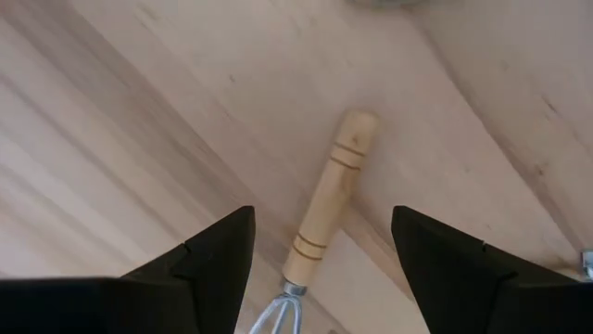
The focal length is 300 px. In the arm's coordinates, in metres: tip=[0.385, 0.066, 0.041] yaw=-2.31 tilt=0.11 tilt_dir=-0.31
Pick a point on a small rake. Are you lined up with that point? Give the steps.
Small rake: pixel (318, 242)
Where the gripper would land: (323, 187)
Gap right in the image: about -0.003 m
Gap up in the image: about -0.027 m
Image right, in the arm's axes = (cos(yaw), sin(yaw)) = (cos(-2.31), sin(-2.31)) = (-0.674, -0.739)
Image up, in the arm's axes = (-sin(yaw), cos(yaw)) = (0.739, -0.674)
Move = gap right * image right + gap up * image up = -0.003 * (-0.674, -0.739) + (-0.027) * (0.739, -0.674) = (-0.018, 0.020) m
Target = tip + move = (0.385, 0.066) + (-0.018, 0.020) = (0.367, 0.086) m
Distance to move = sqrt((-0.018)^2 + 0.020^2) = 0.027 m
Lined up (within 0.02 m)? 0.027 >= 0.02, so no
